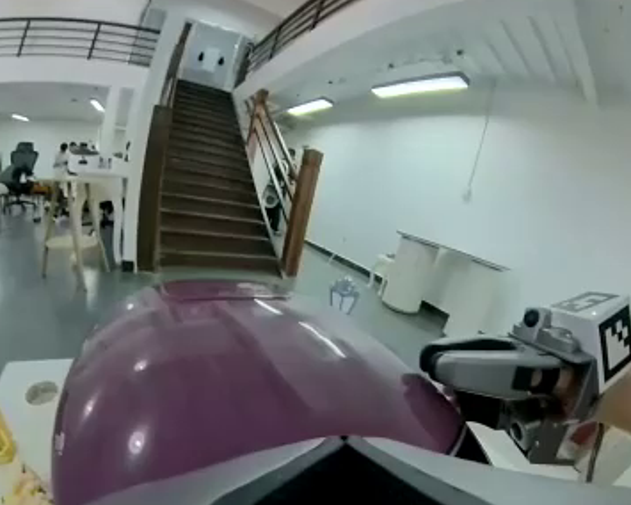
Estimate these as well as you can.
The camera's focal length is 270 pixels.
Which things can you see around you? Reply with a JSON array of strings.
["glossy purple rounded object", "grey robotic gripper", "black-and-white square marker", "staircase", "wooden railing post", "black balcony railing", "ceiling lights", "white curved counter", "tall white table", "office chair"]
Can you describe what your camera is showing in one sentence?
A large, glossy purple rounded object fills the foreground beside a grey robotic gripper, with a dark staircase, white walls and a work area behind it in an indoor space.
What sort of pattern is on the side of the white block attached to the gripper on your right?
It has a blocky black-and-white square pattern, like a fiducial marker.
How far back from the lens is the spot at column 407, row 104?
Approx. 327 centimetres.
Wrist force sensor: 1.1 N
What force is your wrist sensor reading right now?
My wrist force sensor reads 1.1 N.
